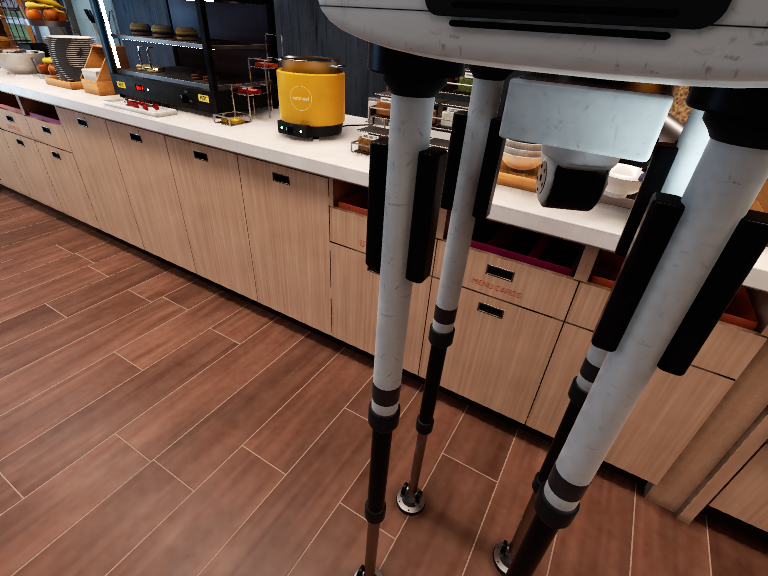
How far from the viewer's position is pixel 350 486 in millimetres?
1386

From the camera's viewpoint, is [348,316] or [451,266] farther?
[348,316]

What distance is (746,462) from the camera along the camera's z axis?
1155 millimetres

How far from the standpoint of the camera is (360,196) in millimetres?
1633

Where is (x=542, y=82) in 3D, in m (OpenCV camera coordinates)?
(0.213, -0.276, 0.540)

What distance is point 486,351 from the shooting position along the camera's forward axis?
4.750 ft

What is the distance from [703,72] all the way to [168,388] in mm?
1911

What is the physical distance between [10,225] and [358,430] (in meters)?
3.006

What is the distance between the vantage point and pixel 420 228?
1.622ft

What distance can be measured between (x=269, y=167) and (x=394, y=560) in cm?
143.2

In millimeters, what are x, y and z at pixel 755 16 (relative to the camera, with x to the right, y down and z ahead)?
(201, -147, 217)

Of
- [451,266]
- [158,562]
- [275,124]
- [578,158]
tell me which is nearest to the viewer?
[578,158]

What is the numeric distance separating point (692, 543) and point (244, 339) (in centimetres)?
190.0

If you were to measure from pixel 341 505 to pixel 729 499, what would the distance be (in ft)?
3.937

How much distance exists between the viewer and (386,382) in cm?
65.6

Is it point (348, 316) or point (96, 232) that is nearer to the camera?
point (348, 316)

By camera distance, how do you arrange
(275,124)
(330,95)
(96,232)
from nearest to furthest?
(330,95) → (275,124) → (96,232)

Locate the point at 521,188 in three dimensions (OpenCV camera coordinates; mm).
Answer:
(430, -311, 1258)

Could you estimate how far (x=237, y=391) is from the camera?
5.600 feet

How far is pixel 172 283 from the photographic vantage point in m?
2.351

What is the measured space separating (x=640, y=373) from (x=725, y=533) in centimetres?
142.5

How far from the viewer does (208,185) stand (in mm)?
1839

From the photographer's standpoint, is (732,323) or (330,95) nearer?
(732,323)
